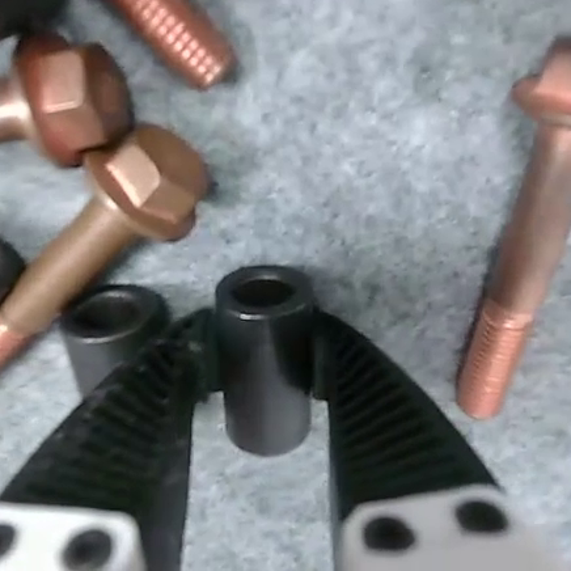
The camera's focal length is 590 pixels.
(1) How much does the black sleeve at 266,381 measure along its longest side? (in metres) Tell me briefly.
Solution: Roughly 0.037 meters at its longest.
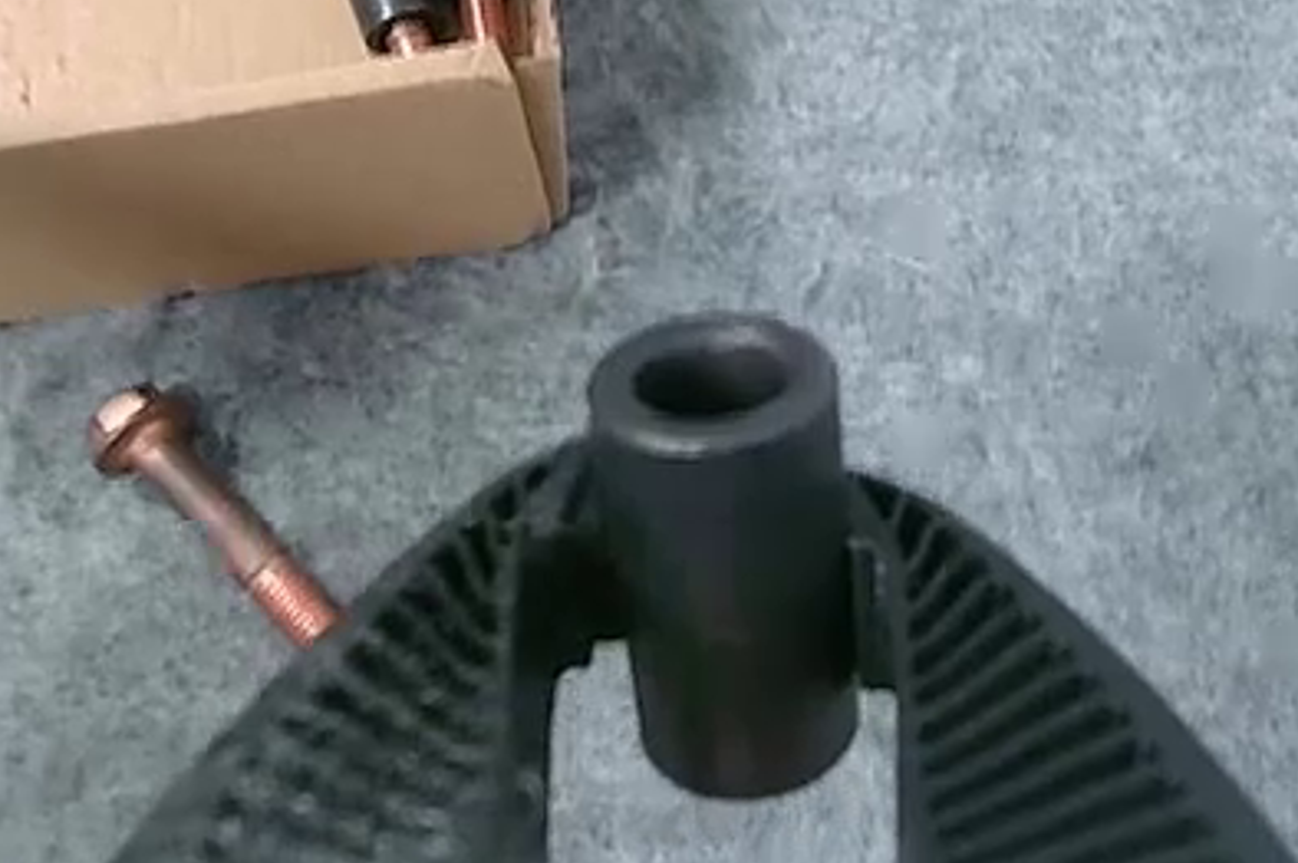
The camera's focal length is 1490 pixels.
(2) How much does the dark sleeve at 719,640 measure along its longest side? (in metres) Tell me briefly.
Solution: Roughly 0.043 meters at its longest.
